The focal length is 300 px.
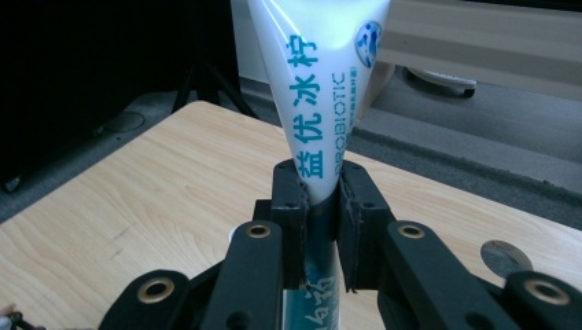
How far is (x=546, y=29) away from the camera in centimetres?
102.6

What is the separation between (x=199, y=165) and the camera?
1.490 feet

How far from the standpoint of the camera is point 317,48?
2.87 inches

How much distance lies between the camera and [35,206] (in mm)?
399

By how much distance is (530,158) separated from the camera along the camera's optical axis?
4.479ft

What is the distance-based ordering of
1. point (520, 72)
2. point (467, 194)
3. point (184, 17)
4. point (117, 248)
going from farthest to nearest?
point (184, 17), point (520, 72), point (467, 194), point (117, 248)

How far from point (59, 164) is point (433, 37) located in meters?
1.746

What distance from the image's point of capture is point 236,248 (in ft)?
0.210

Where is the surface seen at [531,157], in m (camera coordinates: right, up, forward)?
(1.118, 0.033, 1.370)

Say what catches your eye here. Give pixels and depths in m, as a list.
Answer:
- tube (316,88): 0.076 m

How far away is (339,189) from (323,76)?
0.034 metres

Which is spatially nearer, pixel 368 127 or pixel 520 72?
pixel 520 72

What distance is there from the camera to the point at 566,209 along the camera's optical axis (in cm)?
118.0

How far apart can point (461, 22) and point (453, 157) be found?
588mm

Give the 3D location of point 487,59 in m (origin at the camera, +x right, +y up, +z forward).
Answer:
(0.774, 0.411, 1.161)

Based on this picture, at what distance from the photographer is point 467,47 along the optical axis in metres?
1.173

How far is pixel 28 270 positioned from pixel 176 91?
5.317 ft

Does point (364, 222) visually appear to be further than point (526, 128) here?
No
